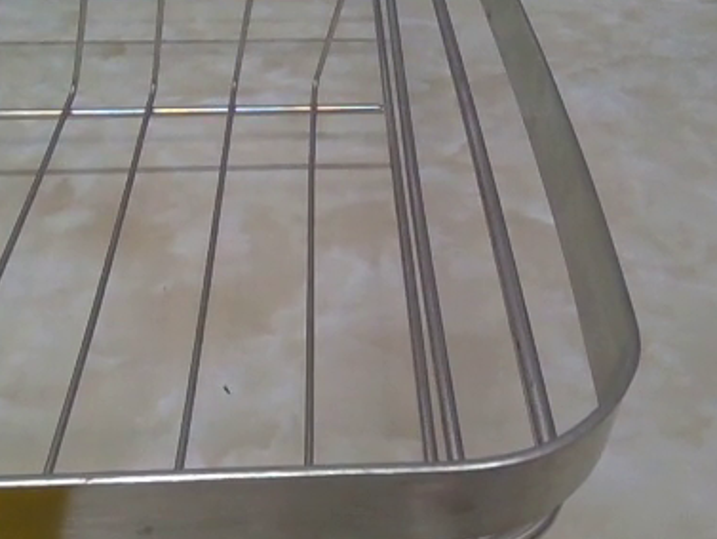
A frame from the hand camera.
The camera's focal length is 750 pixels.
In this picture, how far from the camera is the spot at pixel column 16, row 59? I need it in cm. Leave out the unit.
37.0

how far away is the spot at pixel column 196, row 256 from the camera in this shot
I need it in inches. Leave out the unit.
10.5

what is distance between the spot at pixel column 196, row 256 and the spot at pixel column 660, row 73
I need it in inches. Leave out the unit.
9.6

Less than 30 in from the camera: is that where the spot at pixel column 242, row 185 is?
Yep

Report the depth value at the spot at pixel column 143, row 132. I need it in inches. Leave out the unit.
12.4

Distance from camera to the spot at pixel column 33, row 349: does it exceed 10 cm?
Yep

